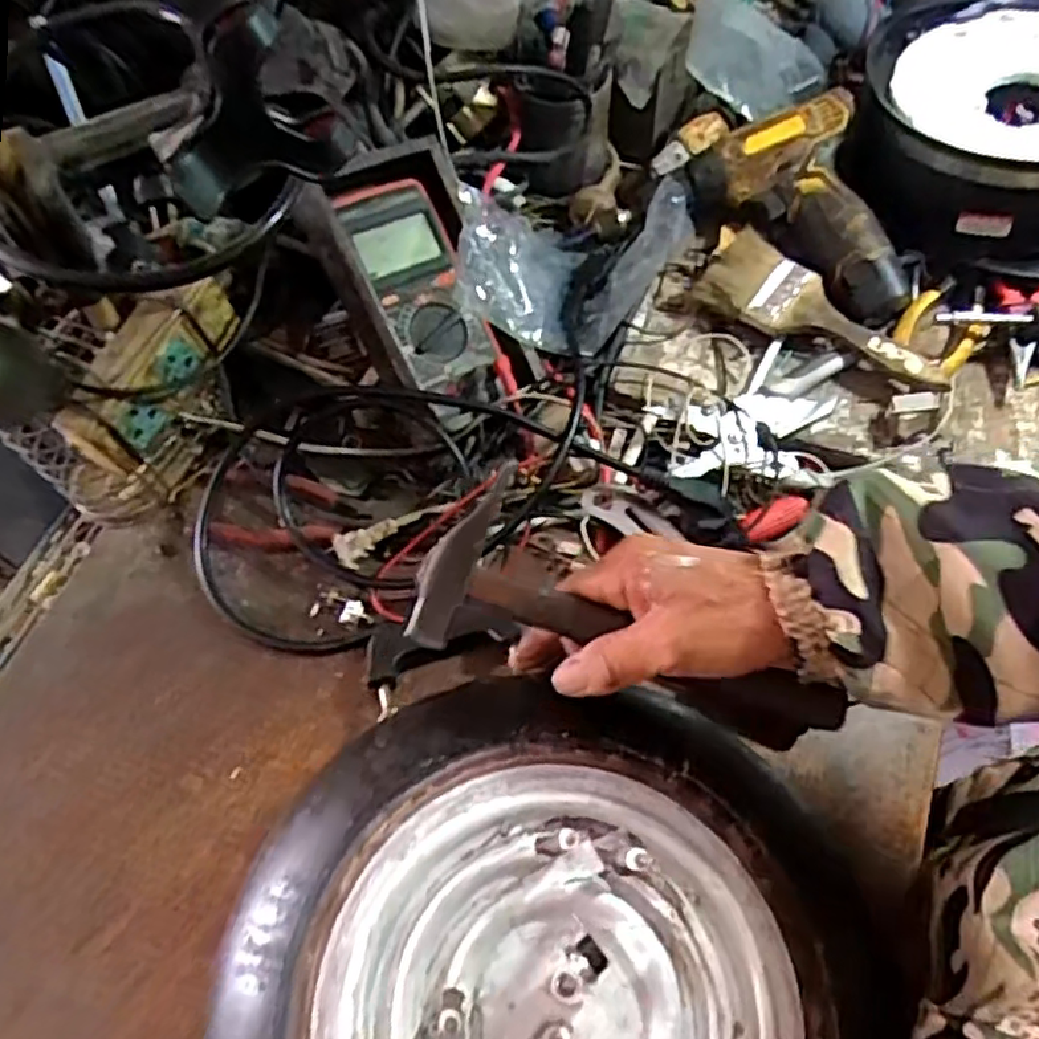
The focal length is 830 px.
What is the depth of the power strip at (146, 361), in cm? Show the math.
Edges: (212, 278), (84, 458)
Actual span ≈ 14.5 cm
Span in pixels = √((212 - 84)² + (458 - 278)²) = 221 px
Depth = focal length · actual span / span in pixels = 830 · 14.5 / 221 = 54.5 cm
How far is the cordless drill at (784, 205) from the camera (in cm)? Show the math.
Edges: (810, 97), (883, 328)
Actual span ≈ 20.0 cm
Span in pixels = √((883 - 810)² + (328 - 97)²) = 242 px
Depth = focal length · actual span / span in pixels = 830 · 20.0 / 242 = 68.6 cm
